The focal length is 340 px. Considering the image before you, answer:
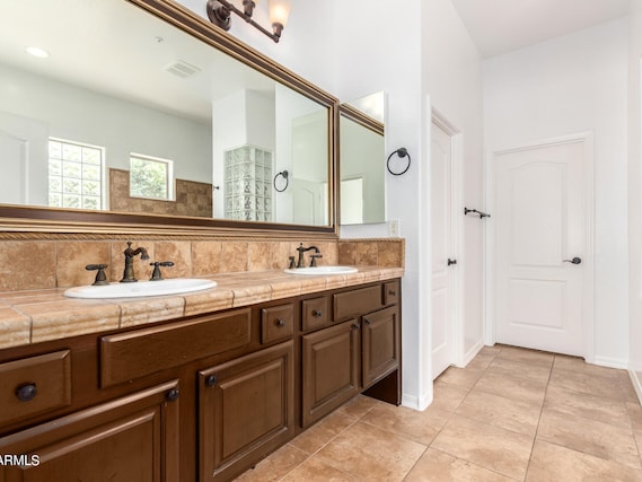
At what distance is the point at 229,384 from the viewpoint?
1.16 metres

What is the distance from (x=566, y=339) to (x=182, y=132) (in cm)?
373

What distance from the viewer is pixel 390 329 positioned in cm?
211

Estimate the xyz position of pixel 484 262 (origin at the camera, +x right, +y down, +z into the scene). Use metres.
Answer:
(1.76, 0.23, 3.63)

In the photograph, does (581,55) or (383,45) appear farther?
(581,55)

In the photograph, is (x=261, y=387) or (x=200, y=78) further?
(x=200, y=78)

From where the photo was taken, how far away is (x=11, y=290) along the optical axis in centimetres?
114

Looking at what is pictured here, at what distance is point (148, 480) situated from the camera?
37.3 inches

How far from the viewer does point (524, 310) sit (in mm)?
3474

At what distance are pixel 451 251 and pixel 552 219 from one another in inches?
48.0

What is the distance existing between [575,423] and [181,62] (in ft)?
9.68

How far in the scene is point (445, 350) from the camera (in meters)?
2.88

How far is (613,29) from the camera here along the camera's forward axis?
2996 mm

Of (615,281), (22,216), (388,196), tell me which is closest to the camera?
(22,216)

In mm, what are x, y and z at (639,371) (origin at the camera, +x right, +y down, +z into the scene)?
(2196, 905, 2331)

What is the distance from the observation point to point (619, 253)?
2954mm

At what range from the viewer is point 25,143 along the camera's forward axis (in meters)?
1.19

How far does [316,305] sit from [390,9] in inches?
83.6

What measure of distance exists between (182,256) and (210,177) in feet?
1.42

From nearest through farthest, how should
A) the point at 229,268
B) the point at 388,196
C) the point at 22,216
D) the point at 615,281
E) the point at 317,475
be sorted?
the point at 22,216, the point at 317,475, the point at 229,268, the point at 388,196, the point at 615,281

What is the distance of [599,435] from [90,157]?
2902 millimetres

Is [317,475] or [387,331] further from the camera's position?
[387,331]

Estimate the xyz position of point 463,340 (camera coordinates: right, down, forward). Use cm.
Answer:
(126, 88, 300)
